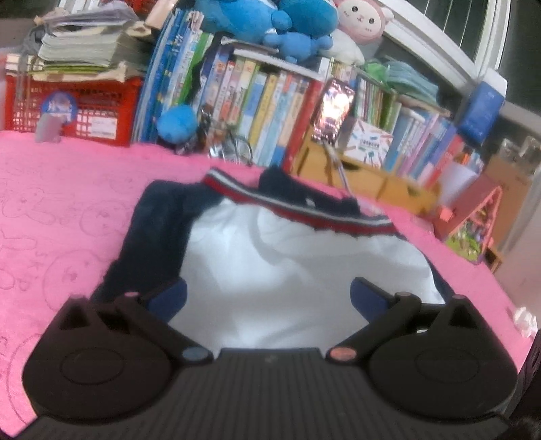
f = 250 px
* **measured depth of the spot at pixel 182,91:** 42.1 cm
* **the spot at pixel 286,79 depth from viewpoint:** 47.9 cm
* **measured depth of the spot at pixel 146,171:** 37.0 cm
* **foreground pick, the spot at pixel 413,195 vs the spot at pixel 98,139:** the spot at pixel 98,139
